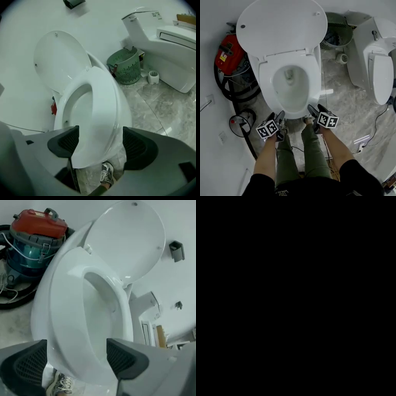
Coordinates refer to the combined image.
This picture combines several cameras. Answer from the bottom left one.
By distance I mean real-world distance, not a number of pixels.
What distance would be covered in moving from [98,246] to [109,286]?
18.0 centimetres

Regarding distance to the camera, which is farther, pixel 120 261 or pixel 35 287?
pixel 35 287

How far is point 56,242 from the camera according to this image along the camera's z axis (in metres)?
0.33

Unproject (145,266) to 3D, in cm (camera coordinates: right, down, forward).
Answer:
(27.1, -17.4, 41.3)

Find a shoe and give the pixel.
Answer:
[59,385]

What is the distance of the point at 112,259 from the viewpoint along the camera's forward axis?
1.197ft

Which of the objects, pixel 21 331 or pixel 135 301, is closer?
pixel 21 331

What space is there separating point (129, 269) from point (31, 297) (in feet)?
2.06

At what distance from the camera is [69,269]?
0.17m

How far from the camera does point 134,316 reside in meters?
0.79

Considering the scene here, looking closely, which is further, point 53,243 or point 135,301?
point 135,301

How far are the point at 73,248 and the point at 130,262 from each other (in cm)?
30.0

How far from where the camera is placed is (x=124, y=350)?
0.06 meters

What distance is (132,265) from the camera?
405 millimetres

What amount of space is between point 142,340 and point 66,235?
1040 mm

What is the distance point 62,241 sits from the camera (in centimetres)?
37.4

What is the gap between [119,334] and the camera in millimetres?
278

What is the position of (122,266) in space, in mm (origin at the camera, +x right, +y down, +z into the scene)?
(132, -162, 400)
